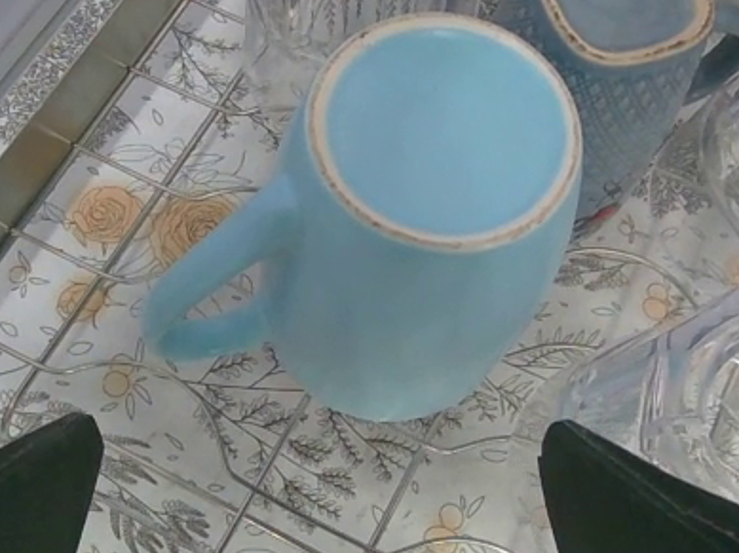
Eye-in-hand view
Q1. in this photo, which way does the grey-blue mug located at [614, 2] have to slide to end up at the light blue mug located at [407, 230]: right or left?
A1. Left

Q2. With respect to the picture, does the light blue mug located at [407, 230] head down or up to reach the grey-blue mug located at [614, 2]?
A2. Up

